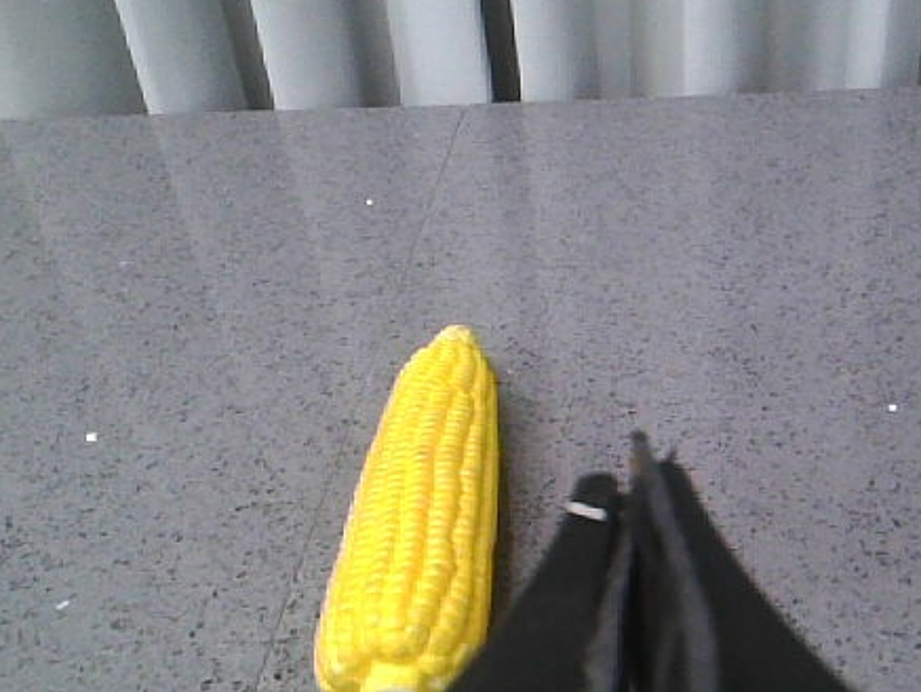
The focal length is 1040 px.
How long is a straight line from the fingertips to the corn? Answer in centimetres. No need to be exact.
Around 21 cm, I'd say.
